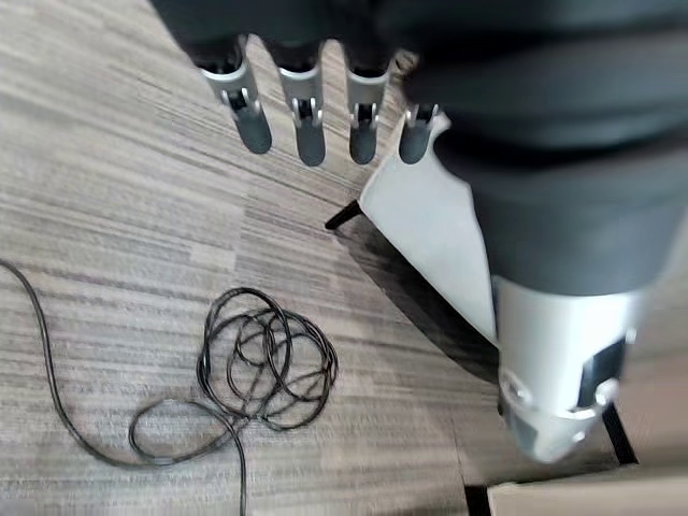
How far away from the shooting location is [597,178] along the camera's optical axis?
0.061 metres

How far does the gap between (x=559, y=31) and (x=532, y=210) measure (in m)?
0.033

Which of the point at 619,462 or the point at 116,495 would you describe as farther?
the point at 619,462

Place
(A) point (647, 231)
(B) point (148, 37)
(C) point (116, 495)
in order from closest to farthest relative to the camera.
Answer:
(A) point (647, 231), (C) point (116, 495), (B) point (148, 37)

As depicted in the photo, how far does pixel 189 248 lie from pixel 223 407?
0.266 meters

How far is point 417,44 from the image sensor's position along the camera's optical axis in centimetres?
6.1

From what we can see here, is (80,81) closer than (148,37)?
Yes

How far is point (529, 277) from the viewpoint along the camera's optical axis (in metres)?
0.085

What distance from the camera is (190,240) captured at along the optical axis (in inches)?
22.67

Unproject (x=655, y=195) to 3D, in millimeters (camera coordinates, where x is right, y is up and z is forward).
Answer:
(56, 15, 61)

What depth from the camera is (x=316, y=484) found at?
0.506 m

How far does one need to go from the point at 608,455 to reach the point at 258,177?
48.96 inches

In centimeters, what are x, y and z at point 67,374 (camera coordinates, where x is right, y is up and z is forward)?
(-34.0, -11.8, 40.4)

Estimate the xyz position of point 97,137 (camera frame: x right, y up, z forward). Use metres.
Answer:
(-0.430, 0.238, 0.573)

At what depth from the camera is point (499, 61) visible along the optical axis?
0.179 feet

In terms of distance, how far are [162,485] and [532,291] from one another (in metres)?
0.489

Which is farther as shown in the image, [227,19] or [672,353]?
[672,353]

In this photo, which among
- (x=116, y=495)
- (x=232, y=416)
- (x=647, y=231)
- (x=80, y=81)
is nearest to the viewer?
(x=647, y=231)

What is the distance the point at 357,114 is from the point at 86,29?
0.863 m

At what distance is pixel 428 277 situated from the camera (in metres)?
0.654

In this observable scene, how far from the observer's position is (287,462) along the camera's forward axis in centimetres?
49.6

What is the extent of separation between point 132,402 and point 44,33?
0.701 m

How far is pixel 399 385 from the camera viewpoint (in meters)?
0.676
